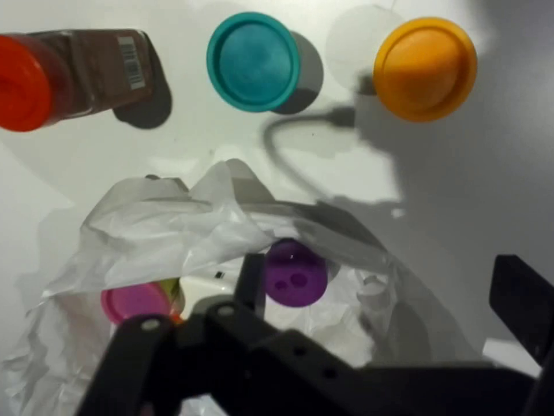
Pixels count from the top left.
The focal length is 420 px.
Between the surface at x=240, y=303 and the surface at x=532, y=247, the greater distance from the camera belongs to the surface at x=532, y=247.
Between the surface at x=251, y=159 and the surface at x=245, y=223, the greater distance from the camera belongs to the surface at x=251, y=159.
The estimated depth of the purple container at x=295, y=275 from the camera is 27.2 cm.
The Euclidean distance from the surface at x=251, y=159 to the purple container at x=295, y=275 measures 9.0 cm.
In this image, the depth of the surface at x=113, y=270 is roughly 27.0 cm.
The surface at x=414, y=168 and the surface at x=113, y=270 sit about 20.6 cm from each other.
The surface at x=245, y=223 and the surface at x=240, y=303 sit about 14.2 cm from each other.
